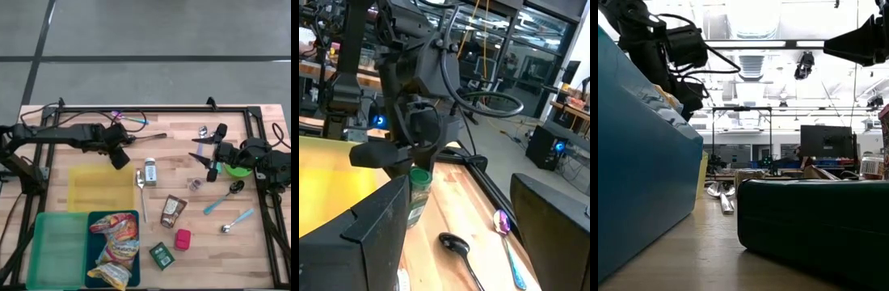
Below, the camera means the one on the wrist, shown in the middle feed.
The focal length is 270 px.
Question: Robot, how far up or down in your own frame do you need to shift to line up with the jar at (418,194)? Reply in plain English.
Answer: Target offset 164 millimetres down.

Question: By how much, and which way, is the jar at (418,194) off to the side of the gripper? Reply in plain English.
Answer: 47 millimetres left.

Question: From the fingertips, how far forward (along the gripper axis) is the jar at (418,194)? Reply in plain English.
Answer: I'd say 265 millimetres.

